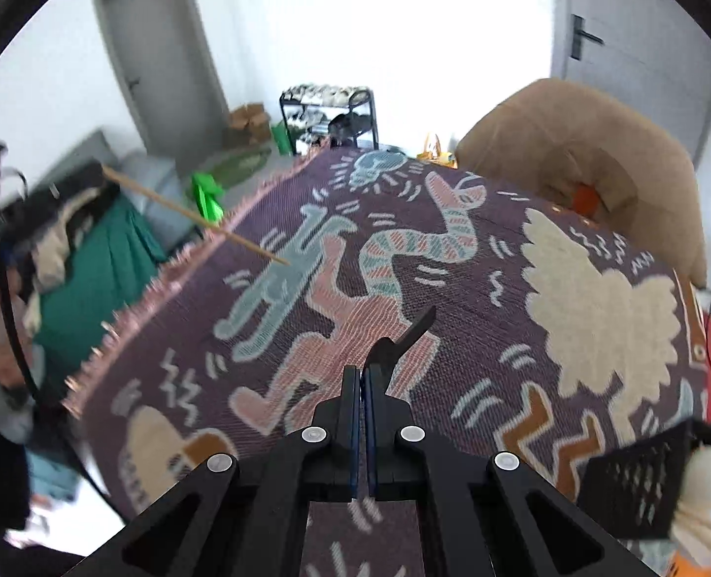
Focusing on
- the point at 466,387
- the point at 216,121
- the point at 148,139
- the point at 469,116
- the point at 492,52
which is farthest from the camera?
the point at 216,121

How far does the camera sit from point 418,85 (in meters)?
1.396

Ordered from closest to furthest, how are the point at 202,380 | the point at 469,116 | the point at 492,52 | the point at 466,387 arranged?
the point at 466,387
the point at 202,380
the point at 492,52
the point at 469,116

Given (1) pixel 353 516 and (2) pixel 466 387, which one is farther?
(2) pixel 466 387

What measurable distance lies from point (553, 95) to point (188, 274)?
2.279ft

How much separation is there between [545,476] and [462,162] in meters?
0.579

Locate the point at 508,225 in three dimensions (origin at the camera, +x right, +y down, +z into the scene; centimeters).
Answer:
(19.2, -8.1, 34.4)

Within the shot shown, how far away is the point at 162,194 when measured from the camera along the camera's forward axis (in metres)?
1.241

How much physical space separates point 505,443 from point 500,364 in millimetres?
71

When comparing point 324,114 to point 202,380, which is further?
point 324,114

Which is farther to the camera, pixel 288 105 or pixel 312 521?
pixel 288 105

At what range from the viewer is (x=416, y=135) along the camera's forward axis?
5.478 feet

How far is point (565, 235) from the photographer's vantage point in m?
0.324

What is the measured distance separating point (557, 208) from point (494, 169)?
188 mm

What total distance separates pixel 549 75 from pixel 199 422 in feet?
5.488

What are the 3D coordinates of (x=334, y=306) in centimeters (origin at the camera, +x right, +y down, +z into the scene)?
(-2.1, 1.8, 30.0)

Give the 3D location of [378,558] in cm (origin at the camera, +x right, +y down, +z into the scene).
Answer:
(1.6, 19.5, 15.4)

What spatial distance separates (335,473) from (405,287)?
0.248m

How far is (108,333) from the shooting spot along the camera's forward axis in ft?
1.114

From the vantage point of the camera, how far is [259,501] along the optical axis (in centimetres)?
5.1

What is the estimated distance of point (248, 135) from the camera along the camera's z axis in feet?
7.345

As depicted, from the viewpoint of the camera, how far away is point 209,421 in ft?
0.778

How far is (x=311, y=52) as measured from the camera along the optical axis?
1.541m
